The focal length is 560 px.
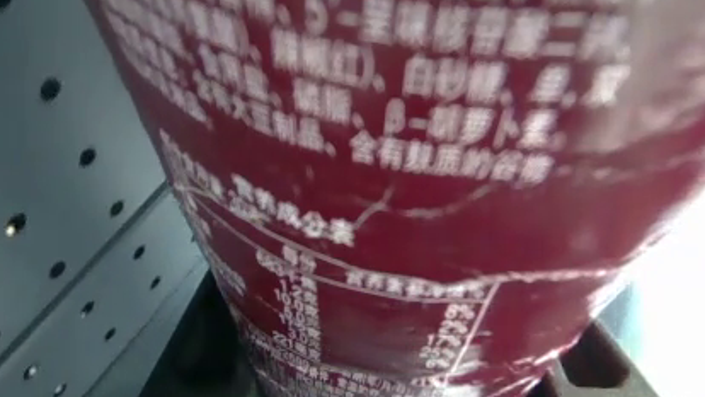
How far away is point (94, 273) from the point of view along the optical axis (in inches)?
6.64

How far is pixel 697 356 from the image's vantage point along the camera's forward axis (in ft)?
0.714

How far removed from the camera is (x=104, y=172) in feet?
0.509

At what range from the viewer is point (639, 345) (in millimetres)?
218

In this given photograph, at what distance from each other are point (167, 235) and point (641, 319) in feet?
0.615

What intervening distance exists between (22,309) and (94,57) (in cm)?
7.2

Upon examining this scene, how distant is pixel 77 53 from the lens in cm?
12.8

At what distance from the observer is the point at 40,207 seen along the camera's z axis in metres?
0.138

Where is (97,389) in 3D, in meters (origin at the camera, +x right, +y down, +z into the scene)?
(-0.092, 0.069, 0.193)

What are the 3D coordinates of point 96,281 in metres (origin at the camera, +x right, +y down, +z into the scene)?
(-0.081, 0.026, 0.172)

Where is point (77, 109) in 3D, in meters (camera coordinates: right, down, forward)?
(-0.067, -0.022, 0.136)

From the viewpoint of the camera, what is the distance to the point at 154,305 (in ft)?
0.681

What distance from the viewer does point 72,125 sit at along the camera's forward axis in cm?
13.7

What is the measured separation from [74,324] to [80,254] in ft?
0.086

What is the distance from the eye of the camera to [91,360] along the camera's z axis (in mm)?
186
